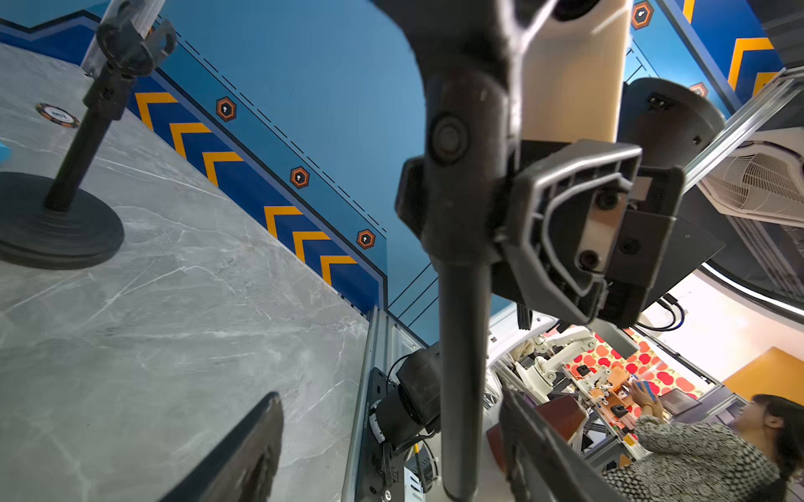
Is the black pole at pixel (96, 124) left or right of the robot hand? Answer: Left!
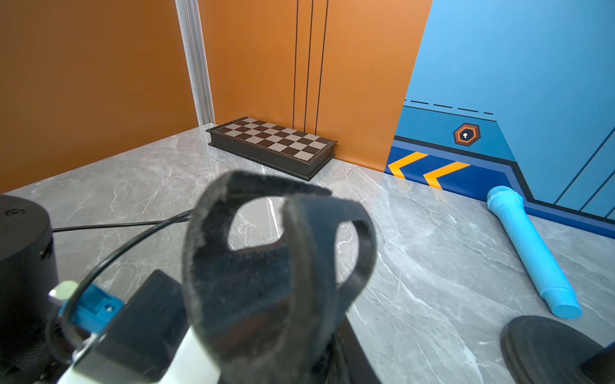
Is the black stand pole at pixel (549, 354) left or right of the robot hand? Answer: Right!
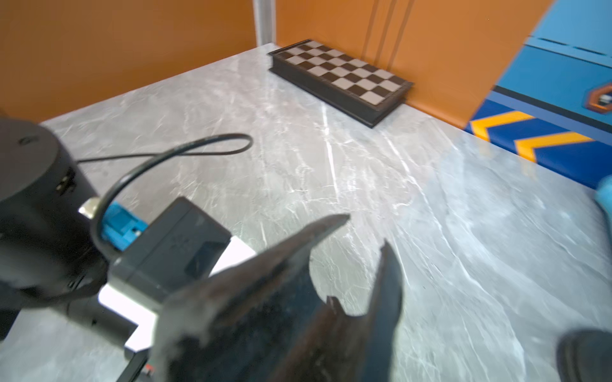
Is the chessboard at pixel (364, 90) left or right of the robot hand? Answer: Right!
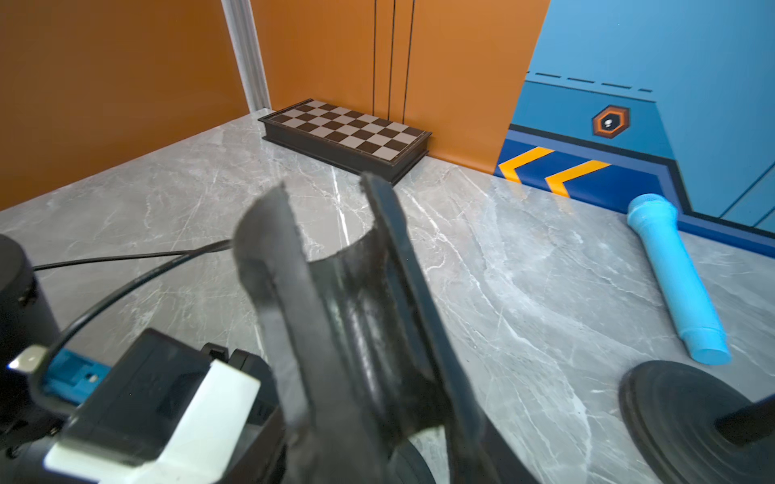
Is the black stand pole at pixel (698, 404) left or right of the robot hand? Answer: Right!
